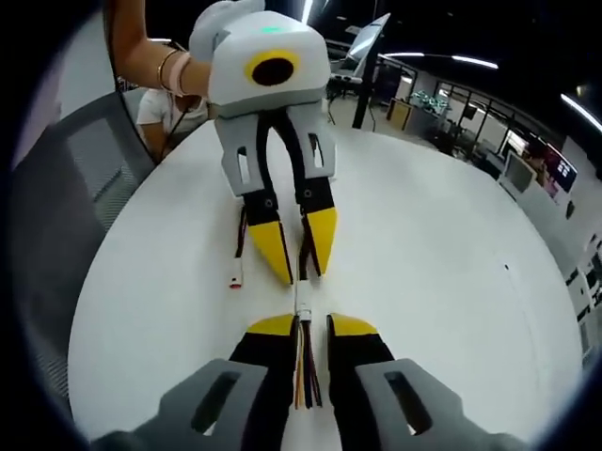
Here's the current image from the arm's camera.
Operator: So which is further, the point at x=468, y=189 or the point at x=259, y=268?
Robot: The point at x=468, y=189.
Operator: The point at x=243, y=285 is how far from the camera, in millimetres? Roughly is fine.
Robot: 149 mm.
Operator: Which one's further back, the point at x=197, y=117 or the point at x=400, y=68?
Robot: The point at x=400, y=68.
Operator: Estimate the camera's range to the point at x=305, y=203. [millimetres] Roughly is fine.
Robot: 132 mm.
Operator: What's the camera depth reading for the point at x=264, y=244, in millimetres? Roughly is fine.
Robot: 131 mm.
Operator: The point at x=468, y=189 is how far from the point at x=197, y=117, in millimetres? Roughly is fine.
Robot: 992 mm.
